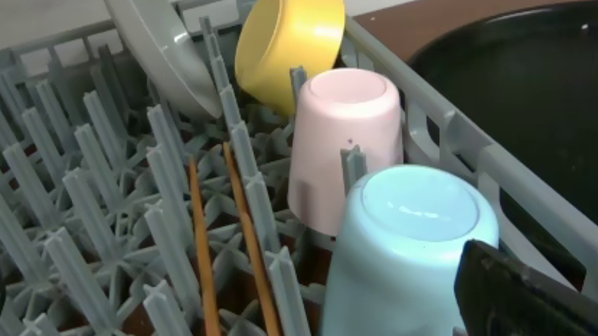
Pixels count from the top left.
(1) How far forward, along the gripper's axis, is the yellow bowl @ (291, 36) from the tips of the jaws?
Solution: 26.9 centimetres
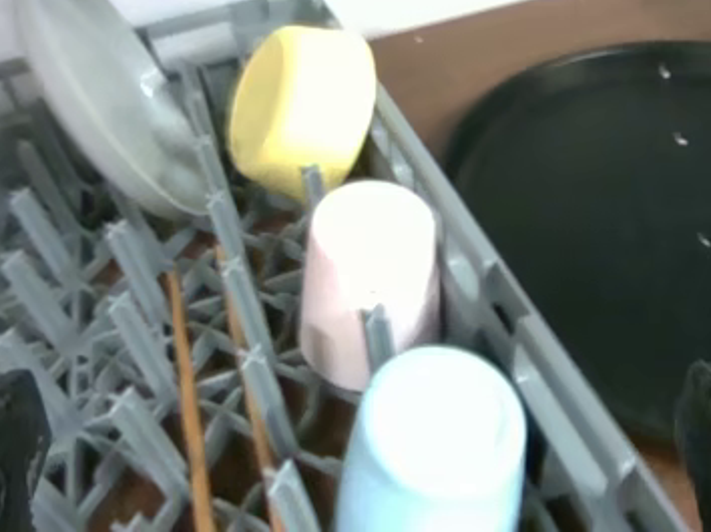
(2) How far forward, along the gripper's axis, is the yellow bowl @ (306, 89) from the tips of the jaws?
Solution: 28.1 centimetres
